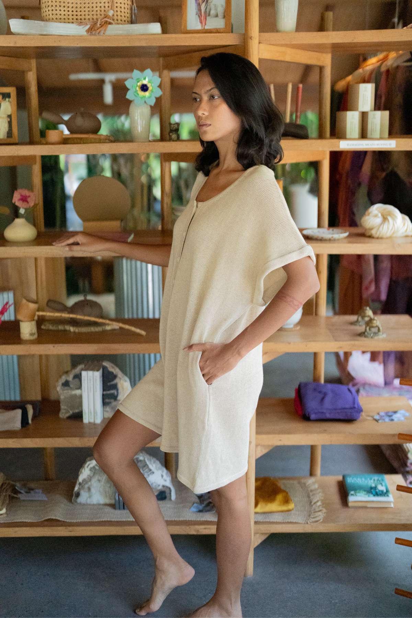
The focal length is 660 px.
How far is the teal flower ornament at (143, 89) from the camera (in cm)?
255.7
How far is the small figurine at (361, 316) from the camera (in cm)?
287.7
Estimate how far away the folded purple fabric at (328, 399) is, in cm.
283.4
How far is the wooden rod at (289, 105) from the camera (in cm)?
281.1
